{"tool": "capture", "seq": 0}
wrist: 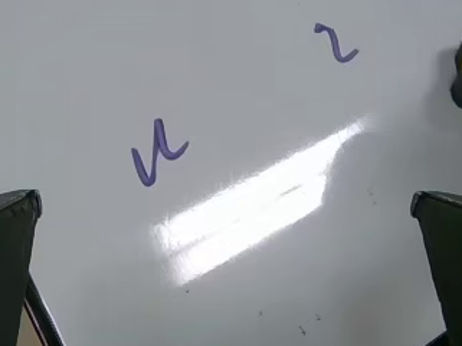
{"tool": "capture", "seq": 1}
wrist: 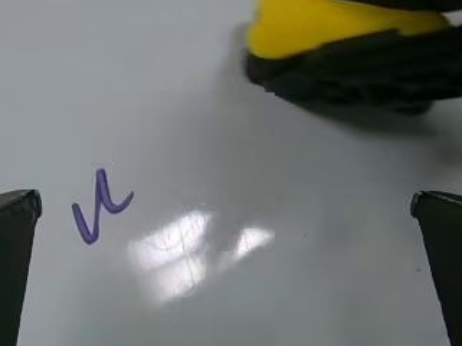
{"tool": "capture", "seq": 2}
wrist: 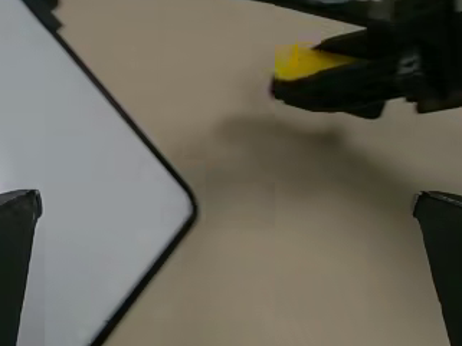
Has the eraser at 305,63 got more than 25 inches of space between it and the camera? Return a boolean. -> False
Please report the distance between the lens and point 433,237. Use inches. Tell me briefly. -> Point 433,237 has a depth from the camera of 4.0 inches.
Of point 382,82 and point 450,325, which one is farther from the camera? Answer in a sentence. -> Measured from the camera, the farther of point 450,325 and point 382,82 is point 382,82.
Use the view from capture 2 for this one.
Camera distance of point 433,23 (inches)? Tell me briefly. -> In camera coordinates, point 433,23 has a depth of 11.9 inches.
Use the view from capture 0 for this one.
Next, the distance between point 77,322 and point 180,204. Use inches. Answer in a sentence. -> A straight line from point 77,322 to point 180,204 would be 1.8 inches long.
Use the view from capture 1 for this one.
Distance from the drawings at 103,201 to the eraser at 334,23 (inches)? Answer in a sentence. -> The segment joining the eraser at 334,23 and the drawings at 103,201 has a length of 3.7 inches.
